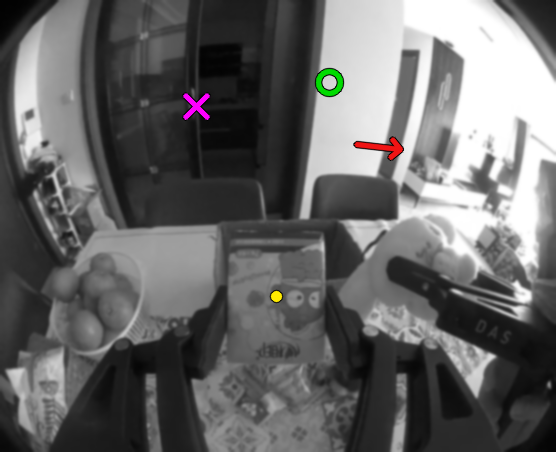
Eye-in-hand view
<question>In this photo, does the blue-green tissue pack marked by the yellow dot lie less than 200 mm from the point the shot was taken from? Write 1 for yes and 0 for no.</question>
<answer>1</answer>
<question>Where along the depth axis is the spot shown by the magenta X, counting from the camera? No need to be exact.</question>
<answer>1103 mm</answer>
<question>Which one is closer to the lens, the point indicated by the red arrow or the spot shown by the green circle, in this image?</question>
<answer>The spot shown by the green circle</answer>
